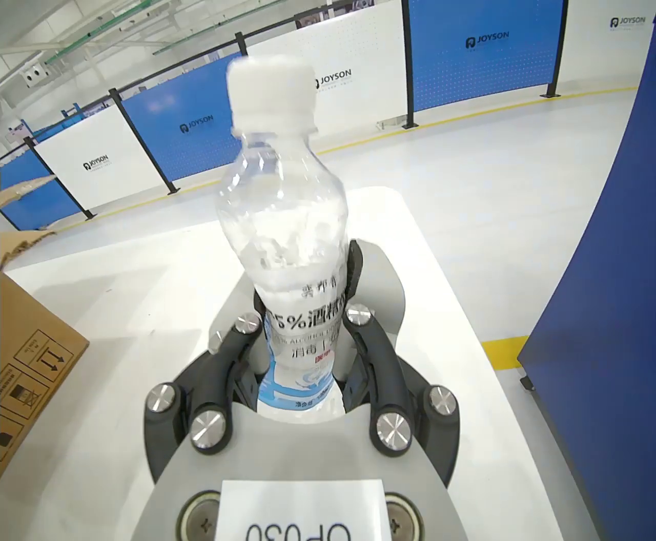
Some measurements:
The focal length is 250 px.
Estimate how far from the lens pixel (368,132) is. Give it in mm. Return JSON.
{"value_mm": 2679}
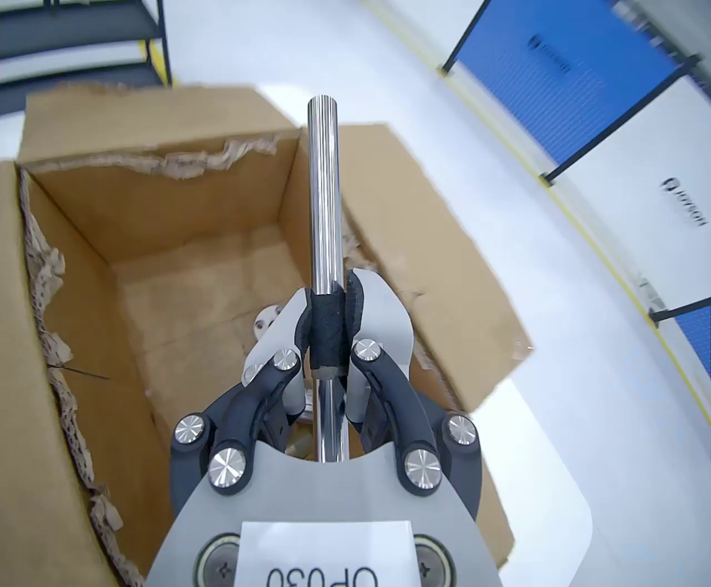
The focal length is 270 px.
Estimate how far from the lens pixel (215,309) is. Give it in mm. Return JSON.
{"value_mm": 329}
